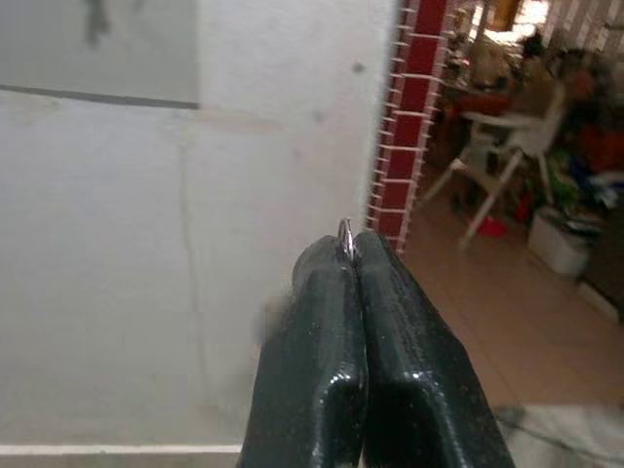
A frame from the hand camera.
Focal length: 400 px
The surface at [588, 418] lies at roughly 1095 millimeters from the camera.
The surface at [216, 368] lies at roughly 809 millimeters from the camera.
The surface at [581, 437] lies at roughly 1043 millimeters from the camera.
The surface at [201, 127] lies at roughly 586 millimeters from the camera.
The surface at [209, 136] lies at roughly 593 millimeters from the camera.
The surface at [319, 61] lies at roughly 556 millimeters from the camera.
